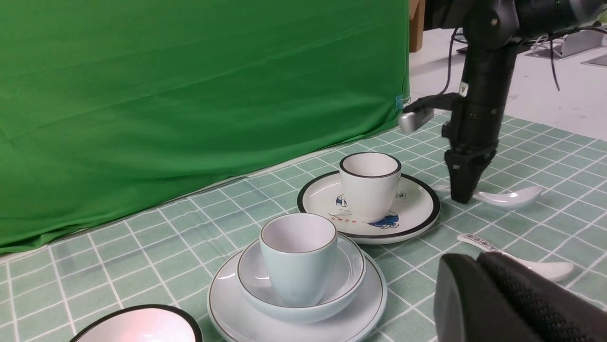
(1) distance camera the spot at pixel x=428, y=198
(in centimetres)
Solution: 58.4 cm
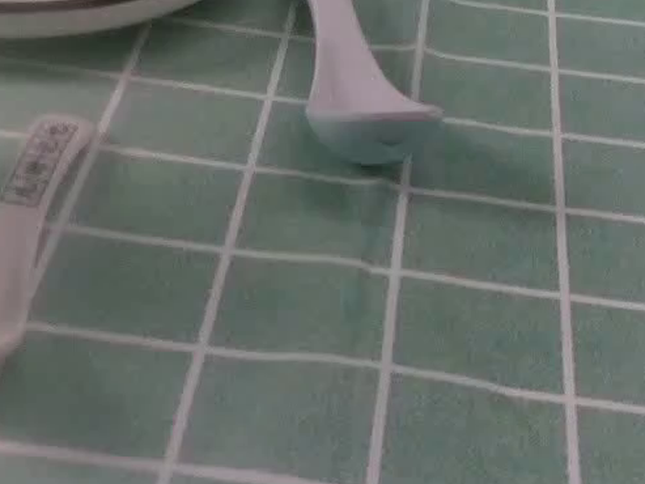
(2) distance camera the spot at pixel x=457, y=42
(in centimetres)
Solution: 43.1 cm
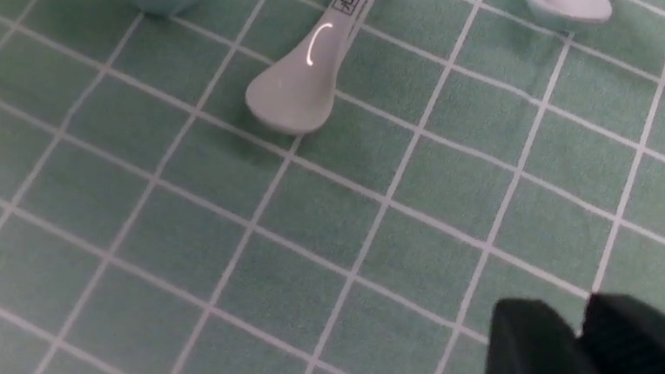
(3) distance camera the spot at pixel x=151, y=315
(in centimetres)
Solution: 32.5 cm
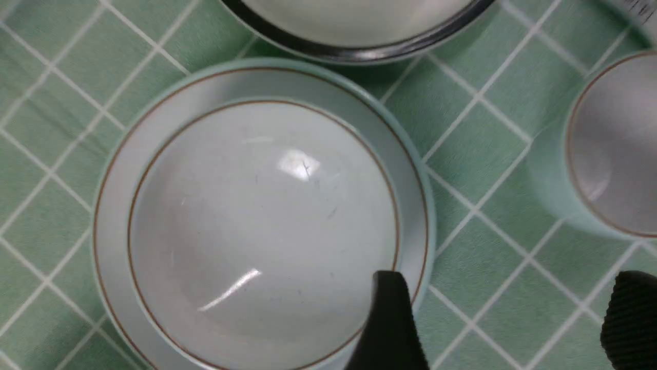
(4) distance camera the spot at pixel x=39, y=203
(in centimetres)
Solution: 26.8 cm
